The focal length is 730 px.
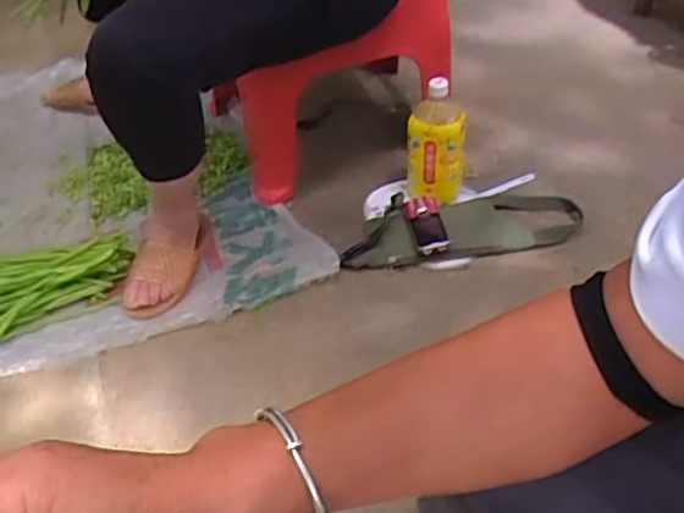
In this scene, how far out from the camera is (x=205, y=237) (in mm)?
1170

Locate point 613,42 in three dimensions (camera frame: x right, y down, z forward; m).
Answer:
(0.612, -0.482, 1.638)

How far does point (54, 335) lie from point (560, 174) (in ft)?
2.879

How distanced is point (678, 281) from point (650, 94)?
1322 millimetres

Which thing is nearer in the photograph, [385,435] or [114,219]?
[385,435]

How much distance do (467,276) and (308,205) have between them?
1.049 feet

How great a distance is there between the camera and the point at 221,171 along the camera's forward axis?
51.44 inches

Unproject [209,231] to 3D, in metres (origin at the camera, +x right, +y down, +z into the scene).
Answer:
(-0.218, -0.041, 1.195)

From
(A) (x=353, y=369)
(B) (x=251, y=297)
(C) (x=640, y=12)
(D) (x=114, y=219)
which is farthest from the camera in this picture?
(C) (x=640, y=12)

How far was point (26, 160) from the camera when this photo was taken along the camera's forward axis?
1.423 m

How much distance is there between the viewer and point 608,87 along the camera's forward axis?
151.4 cm

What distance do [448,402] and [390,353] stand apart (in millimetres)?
693

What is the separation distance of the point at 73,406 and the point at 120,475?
0.766 metres

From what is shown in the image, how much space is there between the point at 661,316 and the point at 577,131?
1163mm

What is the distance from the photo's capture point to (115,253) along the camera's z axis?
109.8cm

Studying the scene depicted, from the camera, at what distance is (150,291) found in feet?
3.544

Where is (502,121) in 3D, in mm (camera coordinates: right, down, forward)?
(308, -259, 1395)

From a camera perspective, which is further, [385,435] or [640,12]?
[640,12]

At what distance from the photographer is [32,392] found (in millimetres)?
984

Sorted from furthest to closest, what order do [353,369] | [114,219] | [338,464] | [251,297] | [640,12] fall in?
1. [640,12]
2. [114,219]
3. [251,297]
4. [353,369]
5. [338,464]

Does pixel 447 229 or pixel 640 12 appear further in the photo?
pixel 640 12

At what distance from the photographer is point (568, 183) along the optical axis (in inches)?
49.97

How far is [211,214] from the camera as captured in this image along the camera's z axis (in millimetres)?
1235
